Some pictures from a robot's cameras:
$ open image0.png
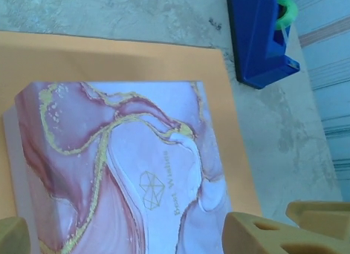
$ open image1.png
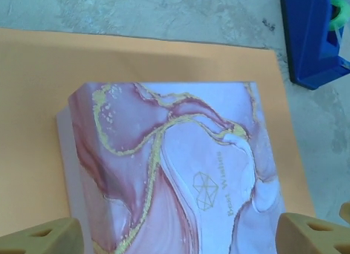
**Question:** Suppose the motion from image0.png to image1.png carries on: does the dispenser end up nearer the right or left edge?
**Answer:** right

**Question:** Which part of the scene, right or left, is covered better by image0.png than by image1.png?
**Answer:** right

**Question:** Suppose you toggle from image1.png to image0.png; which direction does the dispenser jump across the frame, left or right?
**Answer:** left

